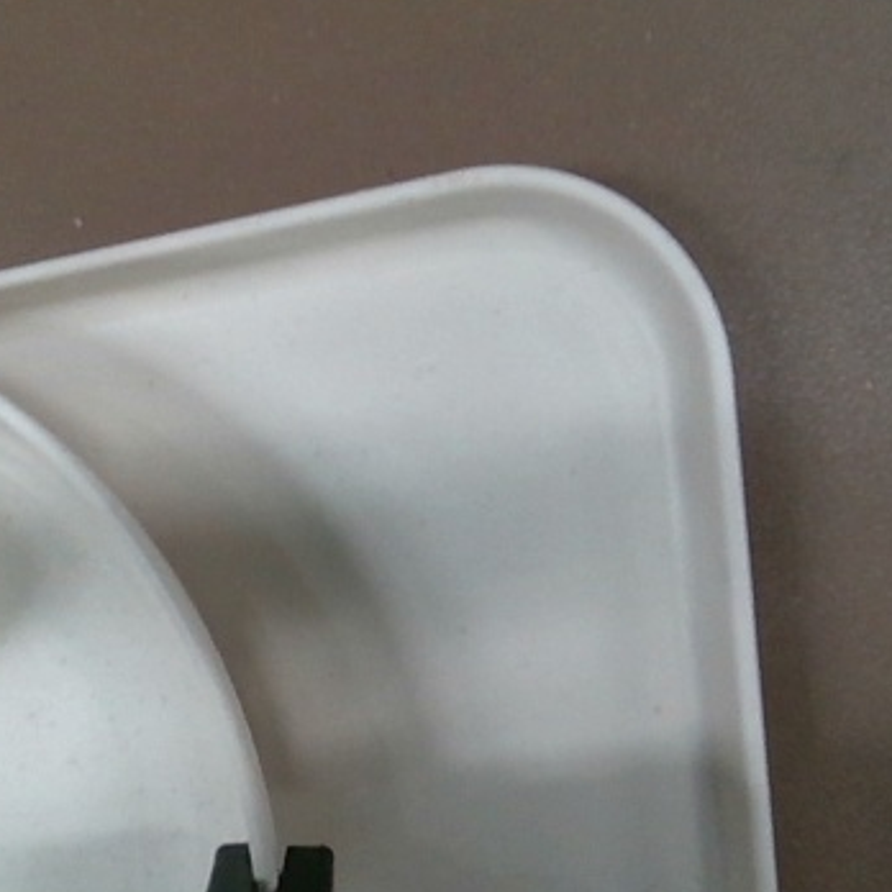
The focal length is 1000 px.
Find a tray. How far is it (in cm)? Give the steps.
Pixel: (416, 426)
Opposite edges: (259, 756), (730, 369)
Span in the image = √((730 − 259)² + (756 − 369)²) = 610 px
True span ≈ 10.2 cm
Depth = focal length × true span ÷ span in the image = 1000 × 10.2 ÷ 610 = 16.7 cm
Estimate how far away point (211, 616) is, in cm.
17.9
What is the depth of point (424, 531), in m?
0.165
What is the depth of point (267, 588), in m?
0.175
